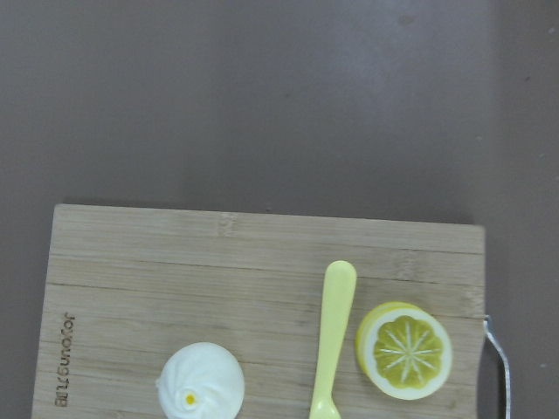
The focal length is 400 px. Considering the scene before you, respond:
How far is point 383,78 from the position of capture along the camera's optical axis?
0.321m

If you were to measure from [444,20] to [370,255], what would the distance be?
0.197m

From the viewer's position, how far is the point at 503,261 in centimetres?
29.7

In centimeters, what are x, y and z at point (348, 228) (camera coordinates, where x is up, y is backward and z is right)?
(-1.5, -29.6, 5.0)

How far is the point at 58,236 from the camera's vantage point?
32.3 cm

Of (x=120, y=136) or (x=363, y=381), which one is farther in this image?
(x=120, y=136)

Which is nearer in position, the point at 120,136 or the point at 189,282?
the point at 189,282

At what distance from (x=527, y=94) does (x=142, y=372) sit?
36.0cm

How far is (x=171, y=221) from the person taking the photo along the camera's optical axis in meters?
0.313

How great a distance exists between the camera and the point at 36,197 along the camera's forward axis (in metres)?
0.345

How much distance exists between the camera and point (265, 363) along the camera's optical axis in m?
0.293

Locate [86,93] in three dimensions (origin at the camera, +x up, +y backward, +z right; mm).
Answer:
(99, -350, -168)

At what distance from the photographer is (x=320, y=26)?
0.332 m

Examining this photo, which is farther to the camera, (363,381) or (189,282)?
(189,282)

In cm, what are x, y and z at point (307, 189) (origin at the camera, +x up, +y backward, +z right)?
(1.5, -31.9, 2.2)

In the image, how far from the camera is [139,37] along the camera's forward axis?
349 mm

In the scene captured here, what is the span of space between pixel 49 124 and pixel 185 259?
176mm

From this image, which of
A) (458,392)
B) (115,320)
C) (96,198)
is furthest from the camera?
(96,198)

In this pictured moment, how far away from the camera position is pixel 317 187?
0.318 meters

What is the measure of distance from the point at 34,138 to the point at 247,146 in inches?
7.44

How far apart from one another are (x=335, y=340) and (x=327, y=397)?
0.039m

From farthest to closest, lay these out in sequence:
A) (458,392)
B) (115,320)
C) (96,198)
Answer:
(96,198), (115,320), (458,392)

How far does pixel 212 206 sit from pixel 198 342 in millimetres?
105
